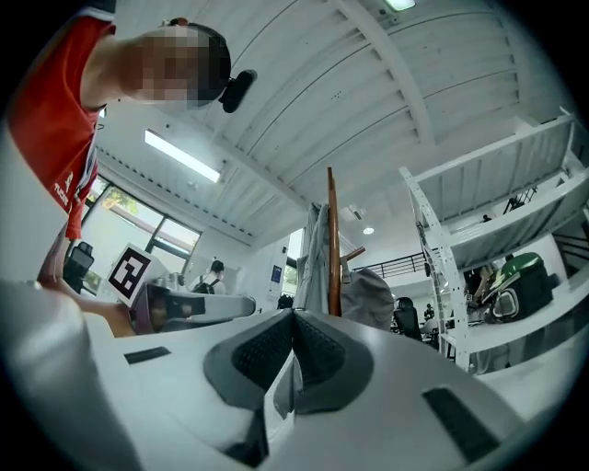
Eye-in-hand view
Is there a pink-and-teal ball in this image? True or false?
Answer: False
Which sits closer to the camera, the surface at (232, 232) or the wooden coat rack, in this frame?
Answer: The wooden coat rack
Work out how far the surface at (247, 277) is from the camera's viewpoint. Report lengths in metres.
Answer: 3.07 metres
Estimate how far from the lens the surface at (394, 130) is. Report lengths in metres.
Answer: 1.10 metres
